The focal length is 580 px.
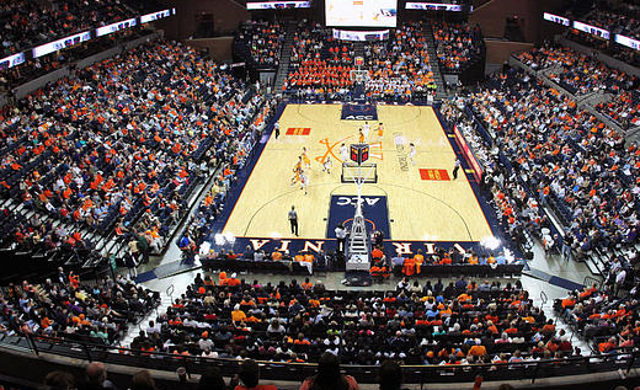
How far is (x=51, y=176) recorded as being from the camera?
22.9 m

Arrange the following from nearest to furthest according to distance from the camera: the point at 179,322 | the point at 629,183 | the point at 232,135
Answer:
the point at 179,322 < the point at 629,183 < the point at 232,135

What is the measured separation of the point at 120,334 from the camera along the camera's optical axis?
50.9 ft

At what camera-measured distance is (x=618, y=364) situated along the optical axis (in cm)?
1000

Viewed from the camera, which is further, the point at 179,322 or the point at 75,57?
the point at 75,57

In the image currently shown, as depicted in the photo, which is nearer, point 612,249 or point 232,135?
point 612,249

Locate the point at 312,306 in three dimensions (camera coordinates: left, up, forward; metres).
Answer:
(0.17, -2.92, 15.67)

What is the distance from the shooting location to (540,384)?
30.6 ft

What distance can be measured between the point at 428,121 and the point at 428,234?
15.1 metres

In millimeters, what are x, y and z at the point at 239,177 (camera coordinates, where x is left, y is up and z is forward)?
(3719, 850, 27786)

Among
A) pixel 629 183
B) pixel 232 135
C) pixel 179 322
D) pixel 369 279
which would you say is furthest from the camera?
pixel 232 135

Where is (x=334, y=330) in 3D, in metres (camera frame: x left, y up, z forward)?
(-0.38, -3.24, 14.37)

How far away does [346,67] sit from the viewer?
42.9 m

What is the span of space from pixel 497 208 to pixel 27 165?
18.7 m

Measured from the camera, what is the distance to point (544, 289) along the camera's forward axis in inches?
733

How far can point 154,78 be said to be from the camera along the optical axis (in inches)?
1433

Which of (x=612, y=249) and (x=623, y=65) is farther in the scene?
(x=623, y=65)

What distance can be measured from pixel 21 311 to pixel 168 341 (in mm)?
3505

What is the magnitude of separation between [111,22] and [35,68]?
6.98 m

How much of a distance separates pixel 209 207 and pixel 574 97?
2202 centimetres

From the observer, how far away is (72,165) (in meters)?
24.2

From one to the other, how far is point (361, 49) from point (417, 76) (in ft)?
19.5

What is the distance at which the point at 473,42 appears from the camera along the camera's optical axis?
4439 centimetres
